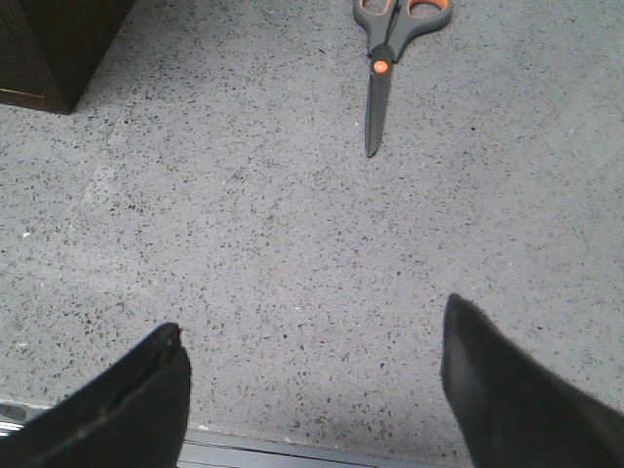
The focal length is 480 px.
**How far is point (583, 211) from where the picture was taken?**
310 mm.

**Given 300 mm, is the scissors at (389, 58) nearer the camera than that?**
No

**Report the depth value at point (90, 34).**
312 mm.

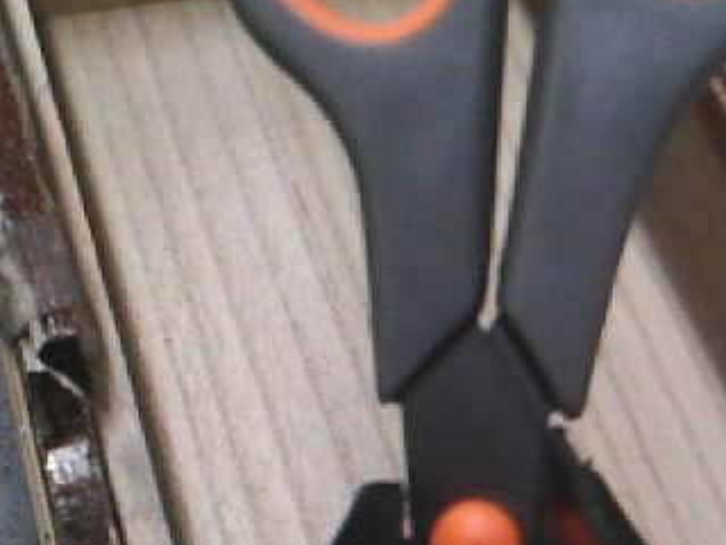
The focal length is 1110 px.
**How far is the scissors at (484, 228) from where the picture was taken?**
112 mm.

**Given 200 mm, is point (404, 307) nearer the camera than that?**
Yes

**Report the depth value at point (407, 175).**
112 mm.

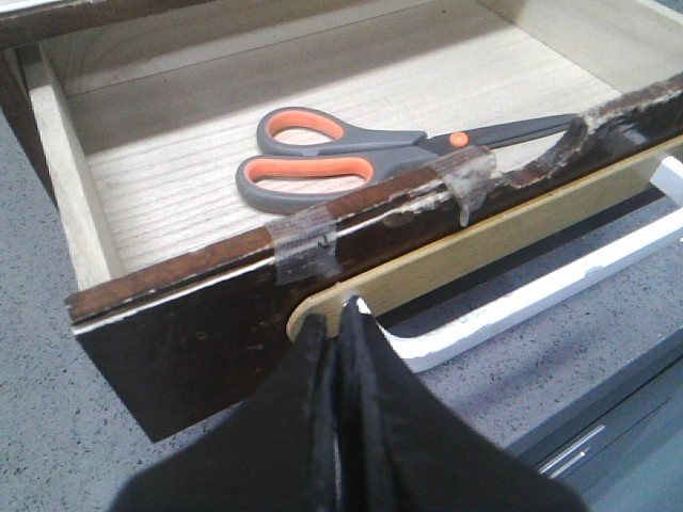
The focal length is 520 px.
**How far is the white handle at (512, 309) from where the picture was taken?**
175 mm.

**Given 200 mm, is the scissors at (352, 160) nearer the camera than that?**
No

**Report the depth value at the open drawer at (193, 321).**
150 mm.

